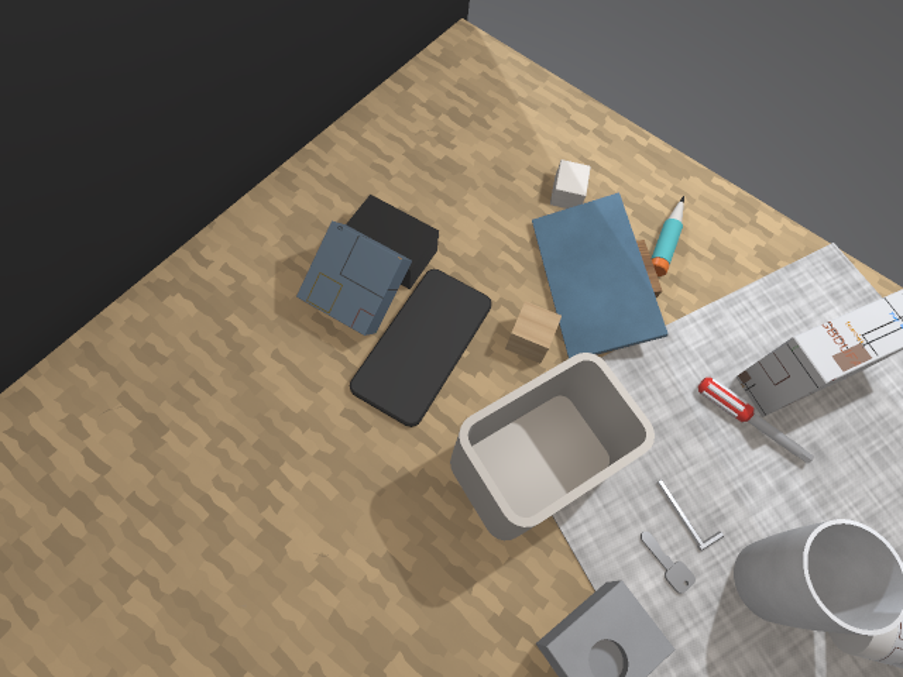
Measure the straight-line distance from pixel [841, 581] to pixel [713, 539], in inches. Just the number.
3.4
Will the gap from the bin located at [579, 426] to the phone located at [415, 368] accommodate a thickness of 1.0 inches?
yes
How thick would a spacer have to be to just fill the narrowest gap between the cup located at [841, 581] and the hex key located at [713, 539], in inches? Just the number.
0.7
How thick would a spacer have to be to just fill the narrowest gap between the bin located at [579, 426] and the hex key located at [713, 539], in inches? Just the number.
1.4
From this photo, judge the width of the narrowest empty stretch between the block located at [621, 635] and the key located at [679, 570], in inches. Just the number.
1.6
